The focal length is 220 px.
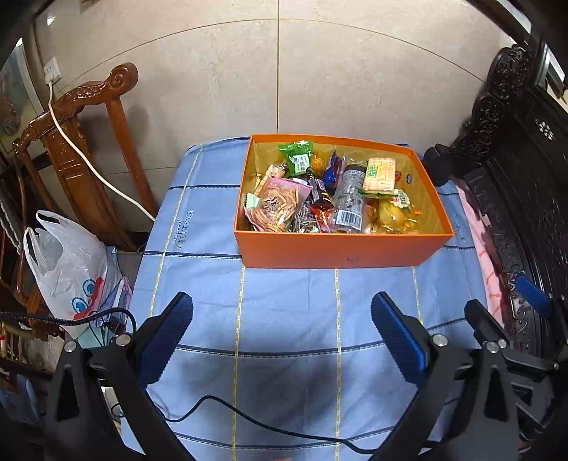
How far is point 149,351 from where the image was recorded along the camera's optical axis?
0.204 ft

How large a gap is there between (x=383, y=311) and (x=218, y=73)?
1.661ft

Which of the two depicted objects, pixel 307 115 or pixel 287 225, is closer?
pixel 287 225

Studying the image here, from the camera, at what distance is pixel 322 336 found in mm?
305

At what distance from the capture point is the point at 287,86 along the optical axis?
0.394 metres

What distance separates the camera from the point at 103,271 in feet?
1.618

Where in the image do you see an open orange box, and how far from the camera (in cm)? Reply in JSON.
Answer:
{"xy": [337, 250], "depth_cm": 29.8}

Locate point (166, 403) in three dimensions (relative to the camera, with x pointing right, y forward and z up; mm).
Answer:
(-184, 233, -271)

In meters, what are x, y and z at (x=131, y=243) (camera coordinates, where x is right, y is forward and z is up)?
(-0.506, 0.610, -0.030)

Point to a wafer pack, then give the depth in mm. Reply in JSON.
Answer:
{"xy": [380, 175], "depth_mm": 303}

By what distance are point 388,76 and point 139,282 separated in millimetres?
663

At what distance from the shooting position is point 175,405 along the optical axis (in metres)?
0.234

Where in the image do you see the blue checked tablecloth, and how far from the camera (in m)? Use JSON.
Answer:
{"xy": [284, 319], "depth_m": 0.320}

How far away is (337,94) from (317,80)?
55 mm

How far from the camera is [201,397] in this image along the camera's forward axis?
9.74 inches

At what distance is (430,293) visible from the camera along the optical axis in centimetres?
33.2

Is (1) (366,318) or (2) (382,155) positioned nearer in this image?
(1) (366,318)

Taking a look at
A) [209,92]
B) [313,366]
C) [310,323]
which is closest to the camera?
[313,366]

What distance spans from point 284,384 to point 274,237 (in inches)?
8.58

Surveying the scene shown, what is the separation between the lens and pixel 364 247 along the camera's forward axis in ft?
0.949

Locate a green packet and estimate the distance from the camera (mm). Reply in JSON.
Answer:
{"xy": [297, 157], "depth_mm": 345}
